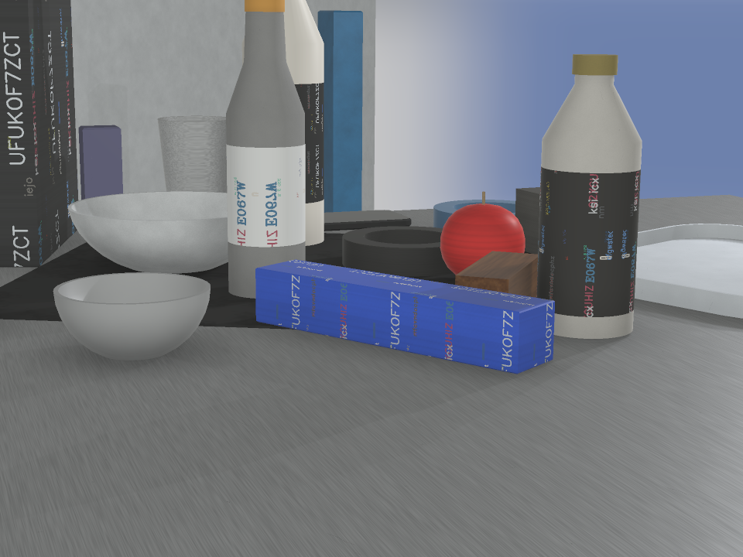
**For point column 80, row 114 and the bottle at pixel column 264, row 154, how much farther from the camera is the first (cm)? Format: JSON**
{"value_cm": 342.2}

**Can you tell if point column 118, row 376 is closer to the camera than point column 19, row 162? Format: JSON**
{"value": true}

**Is point column 313, row 250 farther from the camera than the bowl at pixel column 132, row 321? Format: JSON**
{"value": true}

